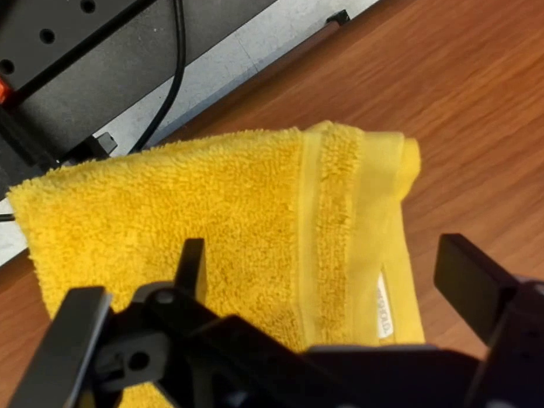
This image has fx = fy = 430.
- Tell me whether the spot at (235, 187) is closer to the camera than the spot at (505, 349).
- no
- Compute the depth of the spot at (250, 375) in camera coordinates.
- 7.9 centimeters
- Estimate how far the spot at (250, 375) lies from the towel located at (236, 224) in the physical scene.
- 11.0 centimeters
